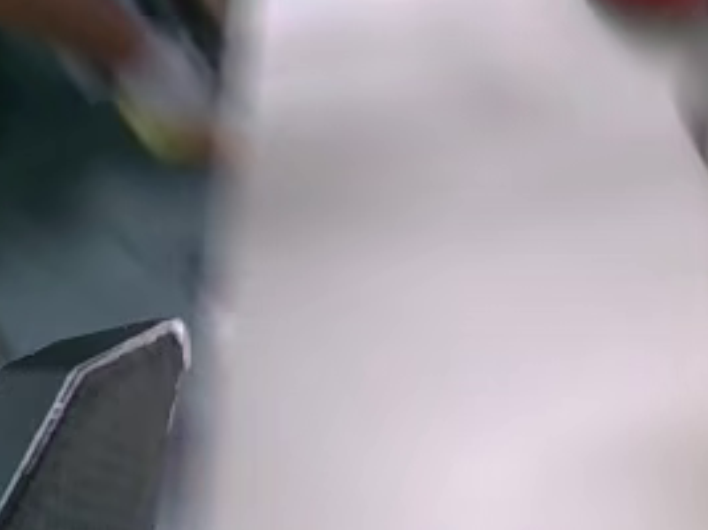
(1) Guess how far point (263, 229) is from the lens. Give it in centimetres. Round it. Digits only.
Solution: 40
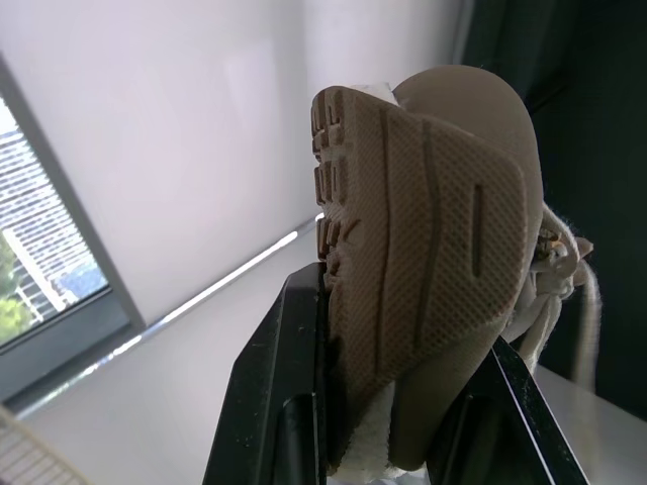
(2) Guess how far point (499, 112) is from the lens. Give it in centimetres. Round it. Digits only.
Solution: 7
